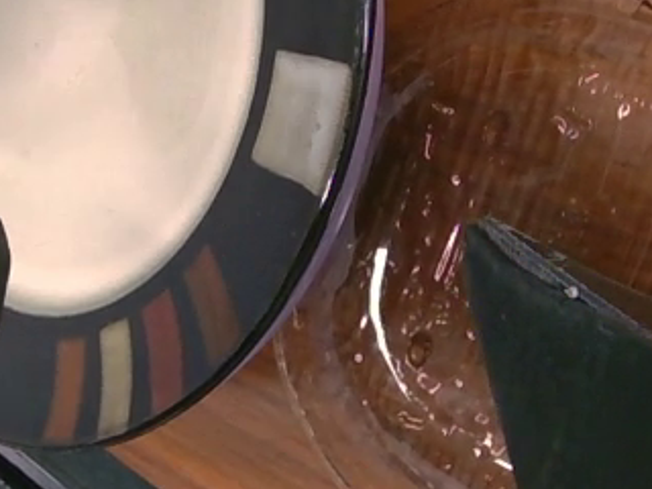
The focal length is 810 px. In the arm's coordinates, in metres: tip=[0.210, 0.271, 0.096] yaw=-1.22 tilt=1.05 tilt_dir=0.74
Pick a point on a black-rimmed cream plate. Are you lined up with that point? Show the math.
Black-rimmed cream plate: at (102, 15)
Going straight down, the gripper lands at: (279, 231)
Gap right in the picture ≈ -0.070 m
Gap up in the picture ≈ 0.056 m
Picture right, in the arm's axes = (cos(yaw), sin(yaw)) = (cos(-1.22), sin(-1.22)) = (0.344, -0.939)
Picture up, in the arm's axes = (-sin(yaw), cos(yaw)) = (0.939, 0.344)
Move = gap right × picture right + gap up × picture up = -0.070 × (0.344, -0.939) + 0.056 × (0.939, 0.344) = (0.029, 0.085) m
Goal = tip + move = (0.210, 0.271) + (0.029, 0.085) = (0.239, 0.356) m
Distance to move = √(0.029² + 0.085²) = 0.090 m
Lined up (within 0.02 m)? 0.090 ≥ 0.02, so no
